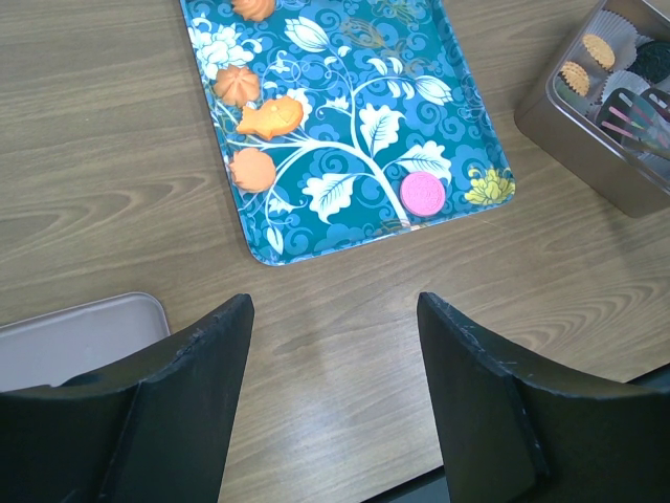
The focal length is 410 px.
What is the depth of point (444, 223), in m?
0.392
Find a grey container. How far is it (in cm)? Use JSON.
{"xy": [626, 180], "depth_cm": 40.1}
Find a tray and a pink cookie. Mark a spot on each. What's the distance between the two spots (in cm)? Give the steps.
Tray: pixel (415, 115), depth: about 40.9 cm
Pink cookie: pixel (422, 191), depth: about 38.5 cm
Gap across the image: about 7.9 cm
Depth gap = 40.9 - 38.5 = 2.4 cm
Total distance = sqrt(gap across the image^2 + depth gap^2) = sqrt(7.9^2 + 2.4^2) = 8.3 cm
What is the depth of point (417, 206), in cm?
38.0
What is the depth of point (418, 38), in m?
0.433
